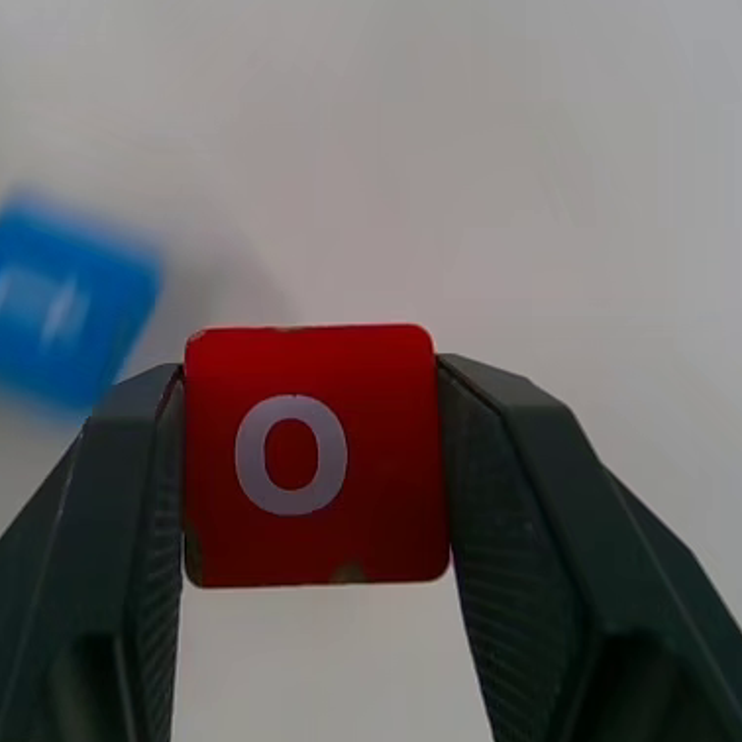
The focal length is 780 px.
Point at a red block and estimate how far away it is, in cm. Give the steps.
Location: (313, 430)
Edge pixels: (310, 329), (318, 582)
Size in the image = √((318 - 310)² + (582 - 329)²) = 253 px
Physical size ≈ 3.1 cm
Distance from the camera = focal length × physical size / size in the image = 780 × 3.1 / 253 = 9.6 cm
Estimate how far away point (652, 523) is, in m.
0.07
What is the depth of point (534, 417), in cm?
7.7
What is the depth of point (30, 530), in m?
0.07
